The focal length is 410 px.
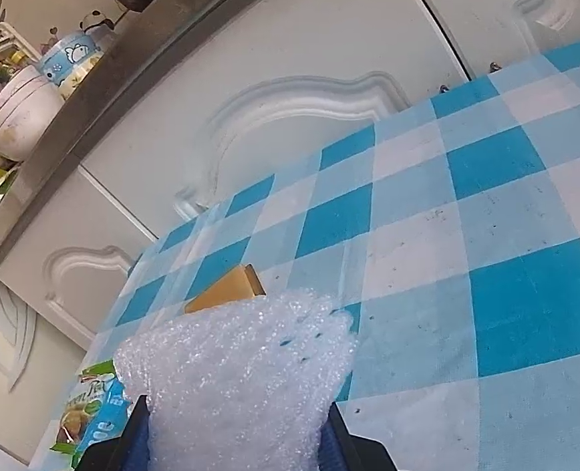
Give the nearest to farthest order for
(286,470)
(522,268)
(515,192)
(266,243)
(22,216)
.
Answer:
(286,470) < (522,268) < (515,192) < (266,243) < (22,216)

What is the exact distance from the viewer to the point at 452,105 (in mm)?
302

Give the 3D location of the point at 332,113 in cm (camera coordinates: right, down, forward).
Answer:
(4.1, -11.4, 37.4)

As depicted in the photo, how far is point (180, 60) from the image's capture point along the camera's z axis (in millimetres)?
358

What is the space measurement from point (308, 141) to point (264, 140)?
43 mm

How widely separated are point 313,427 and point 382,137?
270mm

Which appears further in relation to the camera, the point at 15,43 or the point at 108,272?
the point at 15,43

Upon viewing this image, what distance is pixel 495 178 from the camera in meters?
0.21

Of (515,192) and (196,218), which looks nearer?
(515,192)

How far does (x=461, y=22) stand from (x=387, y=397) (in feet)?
1.00

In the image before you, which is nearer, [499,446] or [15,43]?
[499,446]

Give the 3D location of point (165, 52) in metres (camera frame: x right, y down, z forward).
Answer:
(-0.107, -0.172, 0.340)

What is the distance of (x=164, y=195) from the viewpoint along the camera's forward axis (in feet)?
1.53

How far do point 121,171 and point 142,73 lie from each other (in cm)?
14.2

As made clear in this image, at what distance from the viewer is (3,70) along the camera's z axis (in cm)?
63.4

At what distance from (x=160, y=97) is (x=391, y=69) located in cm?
22.2

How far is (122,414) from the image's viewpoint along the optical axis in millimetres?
226

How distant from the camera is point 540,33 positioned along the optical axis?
278 mm

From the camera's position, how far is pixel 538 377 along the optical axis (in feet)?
0.39

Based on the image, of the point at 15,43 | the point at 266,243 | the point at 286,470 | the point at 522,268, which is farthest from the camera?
the point at 15,43

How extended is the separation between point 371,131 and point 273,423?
0.977 feet

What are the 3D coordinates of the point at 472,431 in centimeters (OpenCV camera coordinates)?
(6.5, 6.4, 12.0)

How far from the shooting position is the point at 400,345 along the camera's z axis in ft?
0.55
